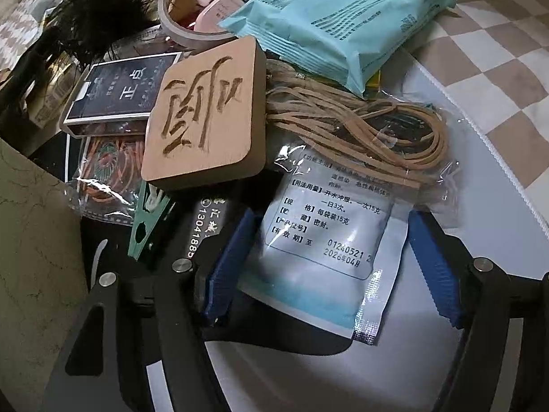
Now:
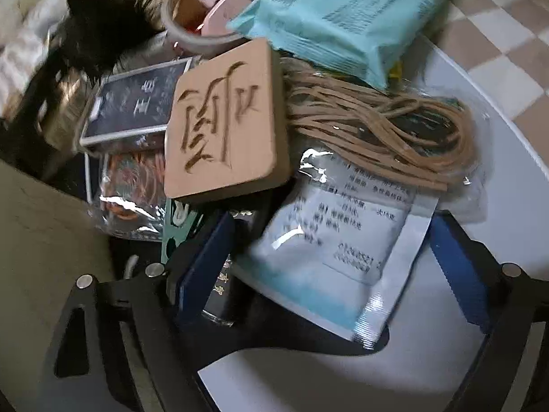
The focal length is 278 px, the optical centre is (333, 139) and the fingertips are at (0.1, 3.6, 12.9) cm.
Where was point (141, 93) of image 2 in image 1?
[129, 80]
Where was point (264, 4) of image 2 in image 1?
[257, 6]
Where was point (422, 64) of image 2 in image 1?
[402, 76]
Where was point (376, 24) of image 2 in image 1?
[360, 33]
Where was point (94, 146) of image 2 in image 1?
[77, 128]
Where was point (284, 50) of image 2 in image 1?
[270, 51]
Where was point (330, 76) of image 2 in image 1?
[312, 79]
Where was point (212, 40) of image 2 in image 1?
[203, 36]
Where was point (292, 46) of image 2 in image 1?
[279, 48]
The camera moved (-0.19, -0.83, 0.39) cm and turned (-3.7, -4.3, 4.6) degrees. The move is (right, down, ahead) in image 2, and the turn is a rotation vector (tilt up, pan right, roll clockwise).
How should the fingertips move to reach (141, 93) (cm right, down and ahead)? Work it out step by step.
In image 1: (129, 80)
Lens distortion: significant, but it mostly cancels in the depth
Corrected for the turn = (129, 80) rotated by (3.7, 4.3, -4.6) degrees = (152, 80)
Shift in y = 80 − 93 = -13 px
Pixels from centre = 80 − 139 = -59 px
Depth = (focal length × move down − pixels from centre × move ahead) ÷ shift = (278 × (-0.83) − (-59) × 0.39) ÷ (-13) = (-230.74 − (-23.01)) ÷ (-13) = -207.73 ÷ (-13) = 16.0 cm
Right of the camera ≈ -13.5 cm
Down from the camera ≈ -3.2 cm
Offset = (right, down, depth) − fingertips = (-13.5, -3.2, 16.0) − (0.1, 3.6, 12.9) = (-13.6, -6.8, 3.1) cm
Would the fingertips close on that exact spot? no
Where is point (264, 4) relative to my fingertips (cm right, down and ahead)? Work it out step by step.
In image 1: (257, 6)
Lens distortion: significant, but it mostly cancels in the depth
Corrected for the turn = (257, 6) rotated by (3.7, 4.3, -4.6) degrees = (266, -8)
Shift in y = -8 − 4 = -12 px
Pixels from centre = -8 − 139 = -147 px
Depth = (focal length × move down − pixels from centre × move ahead) ÷ shift = (278 × (-0.83) − (-147) × 0.39) ÷ (-12) = (-230.74 − (-57.33)) ÷ (-12) = -173.41 ÷ (-12) = 14.5 cm
Right of the camera ≈ -4.0 cm
Down from the camera ≈ -7.9 cm
Offset = (right, down, depth) − fingertips = (-4.0, -7.9, 14.5) − (0.1, 3.6, 12.9) = (-4.1, -11.5, 1.6) cm
Would the fingertips close on that exact spot? no
